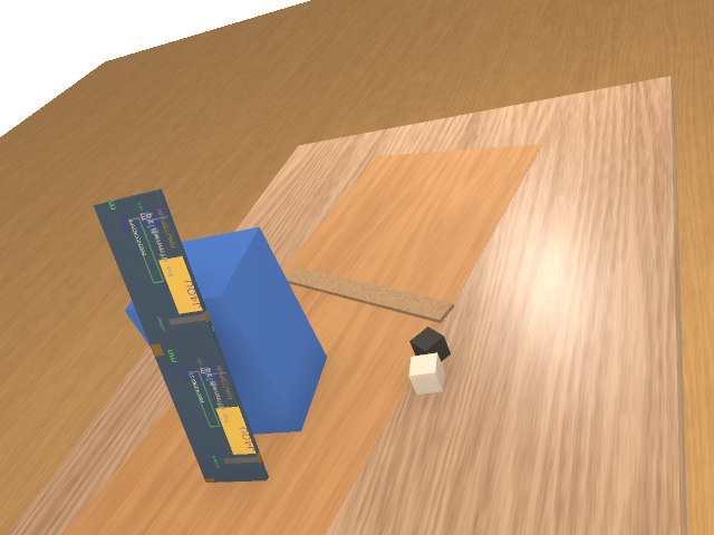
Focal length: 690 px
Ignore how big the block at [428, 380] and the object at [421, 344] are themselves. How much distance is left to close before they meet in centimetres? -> About 0.4 cm.
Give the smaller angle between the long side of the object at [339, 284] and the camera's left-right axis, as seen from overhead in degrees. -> About 41°.
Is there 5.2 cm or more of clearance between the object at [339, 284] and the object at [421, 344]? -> No.
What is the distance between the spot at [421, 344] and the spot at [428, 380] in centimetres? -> About 3.6 cm.
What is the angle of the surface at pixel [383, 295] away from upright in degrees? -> About 90°.
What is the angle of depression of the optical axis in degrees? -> About 32°.
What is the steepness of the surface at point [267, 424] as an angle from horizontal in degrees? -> About 90°.
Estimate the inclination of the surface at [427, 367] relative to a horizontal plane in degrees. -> About 1°.
